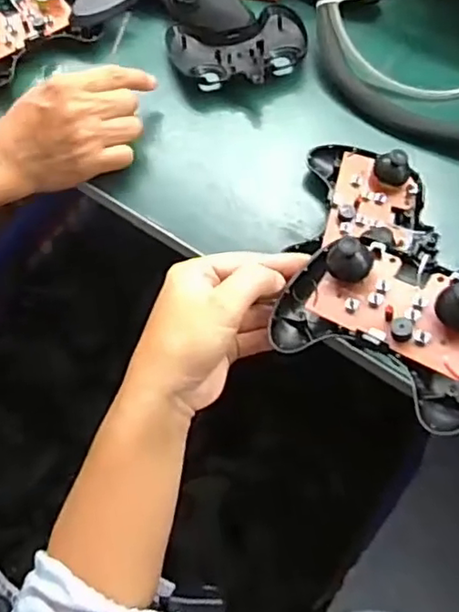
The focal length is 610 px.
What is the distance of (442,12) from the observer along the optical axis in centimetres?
54.7

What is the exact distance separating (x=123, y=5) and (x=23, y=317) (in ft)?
1.76

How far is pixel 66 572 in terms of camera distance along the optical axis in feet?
1.09

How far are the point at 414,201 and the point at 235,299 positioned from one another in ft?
0.60

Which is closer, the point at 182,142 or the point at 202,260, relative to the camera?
the point at 202,260

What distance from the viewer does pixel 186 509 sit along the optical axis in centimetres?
80.1

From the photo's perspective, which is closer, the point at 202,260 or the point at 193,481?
the point at 202,260

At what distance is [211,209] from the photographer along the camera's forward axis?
487 millimetres

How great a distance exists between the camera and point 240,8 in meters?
0.54

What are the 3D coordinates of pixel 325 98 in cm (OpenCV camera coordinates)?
(8.5, -18.3, 52.1)

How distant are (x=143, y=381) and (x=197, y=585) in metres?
0.52

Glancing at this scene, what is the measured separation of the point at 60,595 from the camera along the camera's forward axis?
0.33m

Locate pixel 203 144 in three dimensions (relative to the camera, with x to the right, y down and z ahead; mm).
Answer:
(-22, -140, 514)

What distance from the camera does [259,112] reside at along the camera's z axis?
523 mm

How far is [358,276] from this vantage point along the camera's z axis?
1.197 ft

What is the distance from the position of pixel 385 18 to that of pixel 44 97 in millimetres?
329

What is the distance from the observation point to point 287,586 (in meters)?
0.77

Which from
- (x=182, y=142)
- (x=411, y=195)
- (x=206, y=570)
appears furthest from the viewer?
(x=206, y=570)

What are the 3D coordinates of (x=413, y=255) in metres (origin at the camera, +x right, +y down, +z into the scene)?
(0.113, -0.032, 0.380)

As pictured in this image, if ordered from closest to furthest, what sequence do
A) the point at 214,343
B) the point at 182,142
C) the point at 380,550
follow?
the point at 214,343
the point at 182,142
the point at 380,550

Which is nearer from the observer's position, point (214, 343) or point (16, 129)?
point (214, 343)

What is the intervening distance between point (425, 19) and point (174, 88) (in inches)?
9.71

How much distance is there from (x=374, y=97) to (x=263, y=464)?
468 mm
